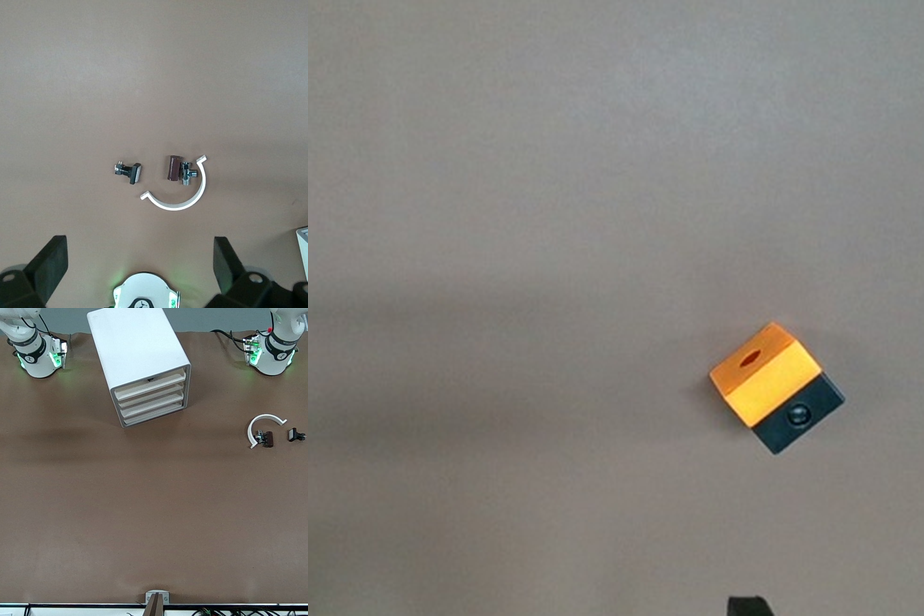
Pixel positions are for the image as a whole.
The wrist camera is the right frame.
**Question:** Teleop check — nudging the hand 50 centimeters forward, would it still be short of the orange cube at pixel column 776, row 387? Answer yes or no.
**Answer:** No

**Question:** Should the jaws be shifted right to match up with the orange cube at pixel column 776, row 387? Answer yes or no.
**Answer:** Yes

